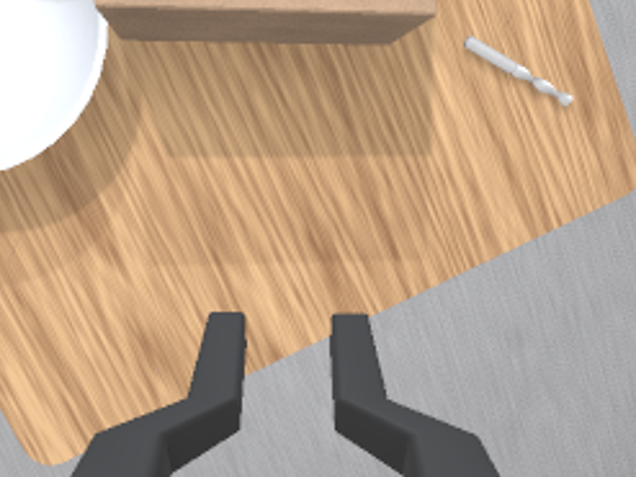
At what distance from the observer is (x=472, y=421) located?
0.32 m

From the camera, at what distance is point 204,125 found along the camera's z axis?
28.4cm

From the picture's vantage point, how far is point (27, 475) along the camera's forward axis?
292 millimetres

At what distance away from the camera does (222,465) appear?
0.31 metres

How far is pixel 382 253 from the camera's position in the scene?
30.5 cm

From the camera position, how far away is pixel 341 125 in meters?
0.29

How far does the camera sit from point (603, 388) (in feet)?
1.09

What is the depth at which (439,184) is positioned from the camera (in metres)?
0.30
